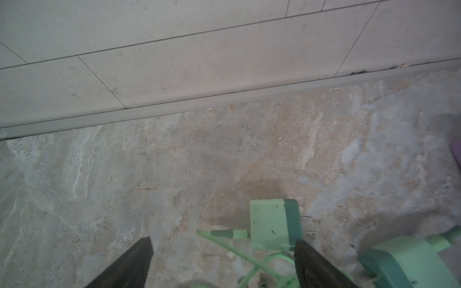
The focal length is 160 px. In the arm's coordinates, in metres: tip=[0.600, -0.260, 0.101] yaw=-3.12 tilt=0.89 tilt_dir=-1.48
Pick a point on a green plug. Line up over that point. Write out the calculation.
Green plug: pixel (271, 224)
Going straight down, the gripper lands at: (227, 239)
Error right in the picture ≈ 0.040 m
Error up in the picture ≈ 0.012 m
Picture right, in the arm's axes = (cos(yaw), sin(yaw)) = (cos(-3.12), sin(-3.12)) = (-1.000, -0.022)
Picture up, in the arm's axes = (-sin(yaw), cos(yaw)) = (0.022, -1.000)
Move = error right × picture right + error up × picture up = 0.040 × (-1.000, -0.022) + 0.012 × (0.022, -1.000) = (-0.040, -0.013) m
Goal = tip + move = (0.600, -0.260) + (-0.040, -0.013) = (0.560, -0.273) m
Length of the move = √((-0.040)² + (-0.013)²) = 0.042 m
Lined up before moving (within 0.02 m)? 0.042 ≥ 0.02, so no
